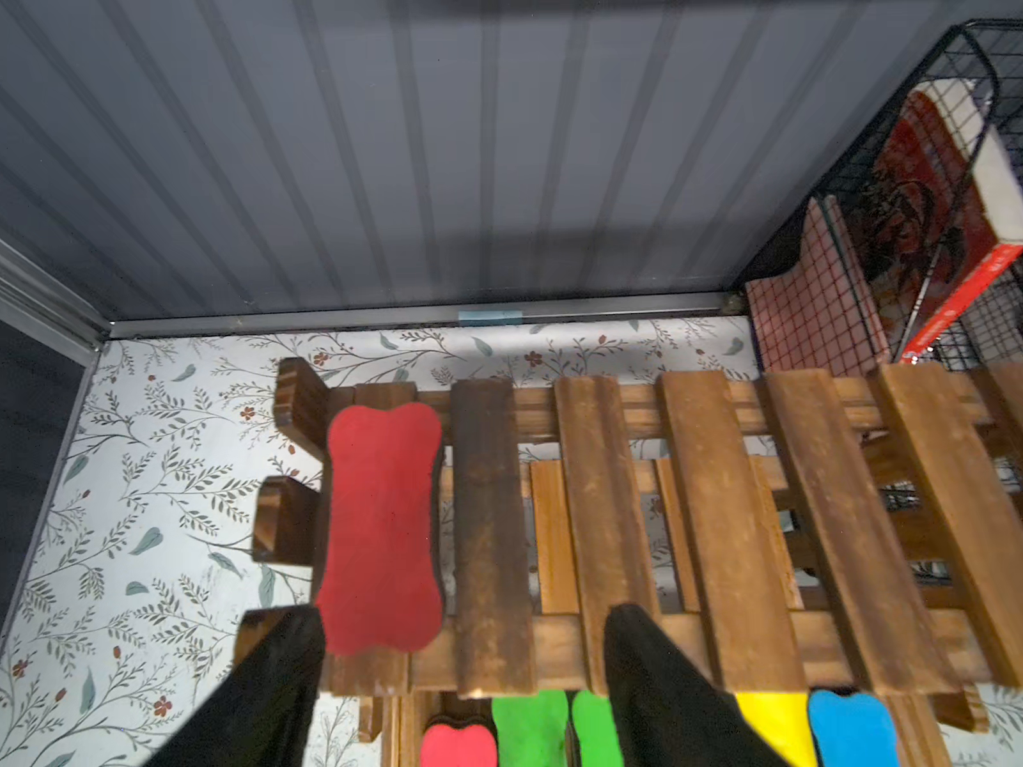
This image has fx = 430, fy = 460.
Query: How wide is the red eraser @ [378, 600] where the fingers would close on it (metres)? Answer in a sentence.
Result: For the red eraser @ [378, 600], the width is 0.033 metres.
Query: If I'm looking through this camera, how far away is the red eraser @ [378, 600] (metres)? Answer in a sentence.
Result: The distance between the camera and the red eraser @ [378, 600] comes out to 0.130 metres.
